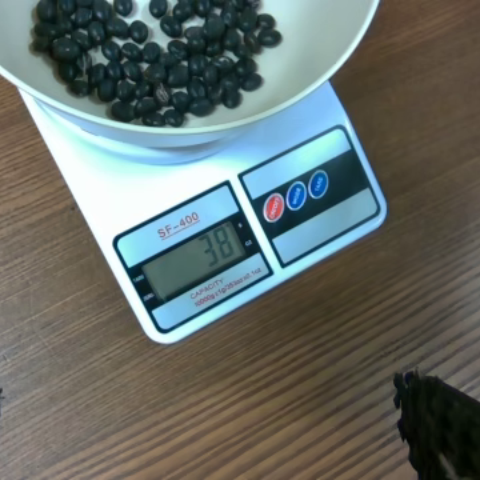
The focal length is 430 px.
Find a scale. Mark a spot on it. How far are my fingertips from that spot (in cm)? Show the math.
Where the fingertips would meet: pixel (204, 394), depth ≈ 9.5 cm
Scale: pixel (212, 226), depth ≈ 22.5 cm
Forward = object depth − fingertip depth = 22.5 − 9.5 = 13.0 cm
Right of the fingertips ≈ 0.3 cm
Down from the fingertips ≈ -4.1 cm
Total distance = √(forward² + right² + down²) = √(13.0² + 0.3² + (-4.1)²) = 13.6 cm
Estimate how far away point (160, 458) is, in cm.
23.1
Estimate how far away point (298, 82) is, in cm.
17.7
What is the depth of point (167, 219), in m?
0.220
